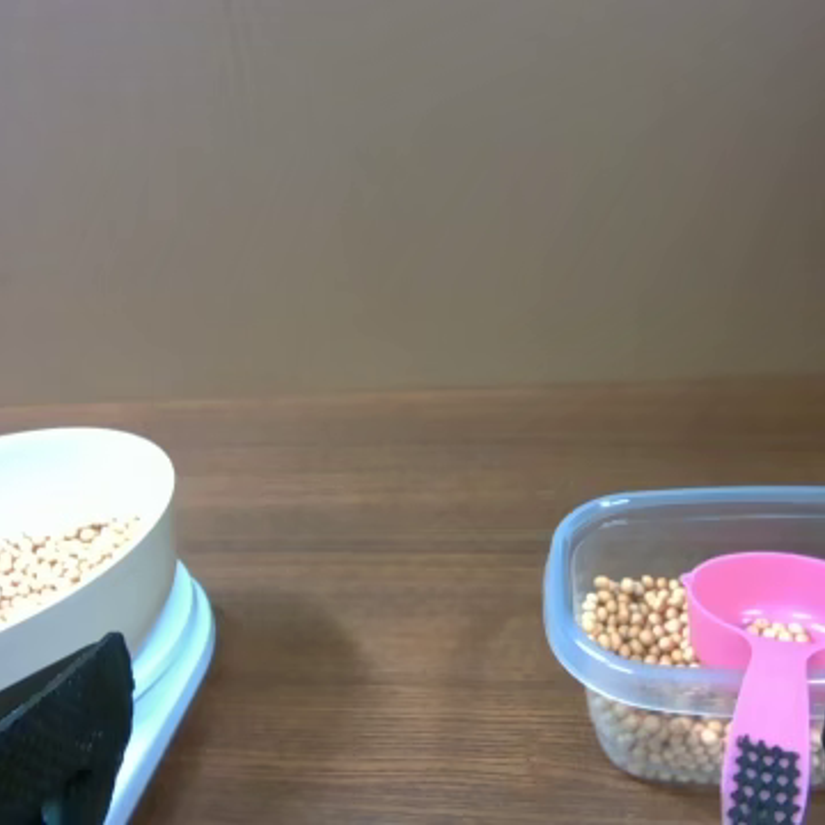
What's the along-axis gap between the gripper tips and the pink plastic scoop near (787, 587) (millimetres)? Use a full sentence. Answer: Moving straight along its axis, the tool tip reaches the level of the pink plastic scoop near (787, 587) after 178 mm.
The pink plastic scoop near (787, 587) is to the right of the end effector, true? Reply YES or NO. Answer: YES
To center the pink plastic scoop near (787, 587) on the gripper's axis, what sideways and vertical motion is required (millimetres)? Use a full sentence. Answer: In the tool frame, pointing the fingers straight at the pink plastic scoop near (787, 587) calls for a shift of 121 mm to the right and 123 mm down.
